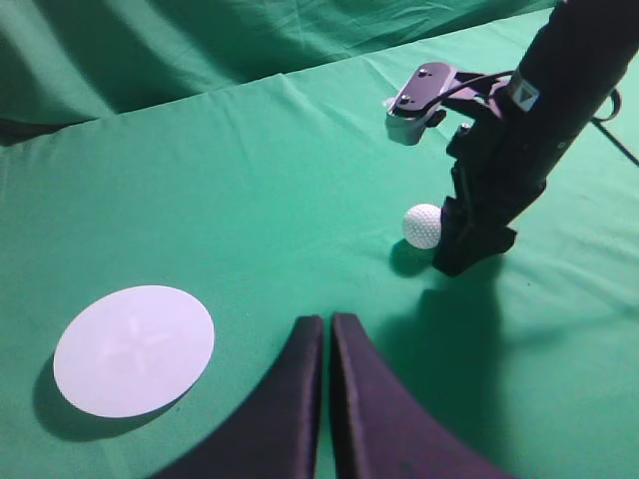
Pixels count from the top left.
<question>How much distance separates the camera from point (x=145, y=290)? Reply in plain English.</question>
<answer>Point (x=145, y=290) is at a depth of 16.7 in.</answer>
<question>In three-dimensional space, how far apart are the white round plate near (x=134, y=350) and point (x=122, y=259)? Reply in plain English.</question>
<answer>The distance of the white round plate near (x=134, y=350) from point (x=122, y=259) is about 4.6 in.</answer>
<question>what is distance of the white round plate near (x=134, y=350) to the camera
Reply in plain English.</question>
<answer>Along the camera's viewing axis, the white round plate near (x=134, y=350) is 15.1 in out.</answer>
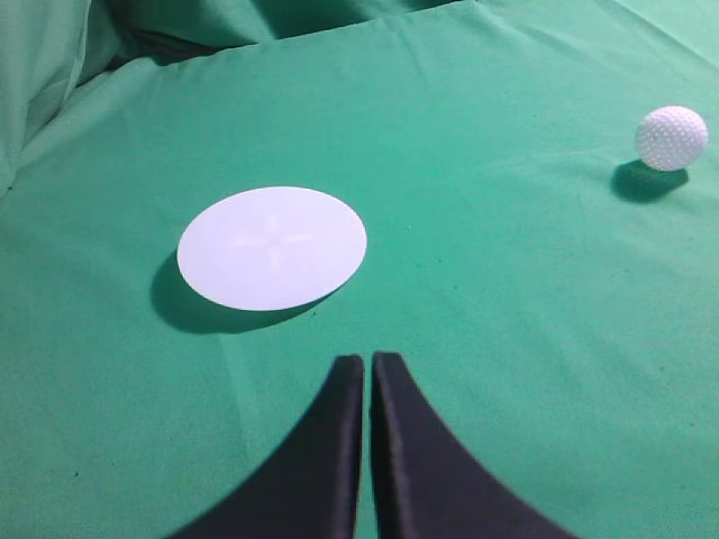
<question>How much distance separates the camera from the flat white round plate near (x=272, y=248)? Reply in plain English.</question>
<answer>The flat white round plate near (x=272, y=248) is at a depth of 13.6 in.</answer>
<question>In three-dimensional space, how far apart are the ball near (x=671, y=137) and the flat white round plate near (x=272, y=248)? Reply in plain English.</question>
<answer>The distance of the ball near (x=671, y=137) from the flat white round plate near (x=272, y=248) is about 9.9 in.</answer>
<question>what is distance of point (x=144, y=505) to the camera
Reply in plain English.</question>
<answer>Along the camera's viewing axis, point (x=144, y=505) is 9.4 in out.</answer>
